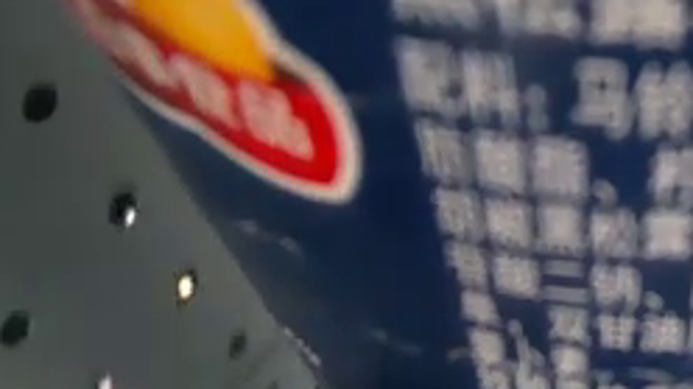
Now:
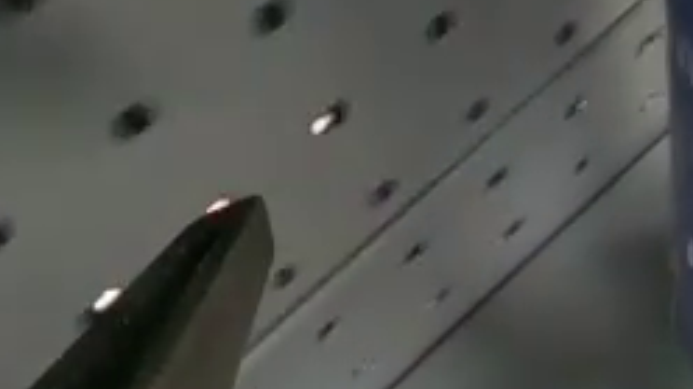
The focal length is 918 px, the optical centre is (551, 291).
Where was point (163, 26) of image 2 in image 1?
out of view
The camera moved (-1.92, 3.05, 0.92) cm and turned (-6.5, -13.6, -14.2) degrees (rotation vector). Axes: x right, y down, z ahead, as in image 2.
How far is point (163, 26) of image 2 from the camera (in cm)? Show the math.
Match in image 1: out of view, so can't triangulate
Estimated depth ≈ 11.9 cm
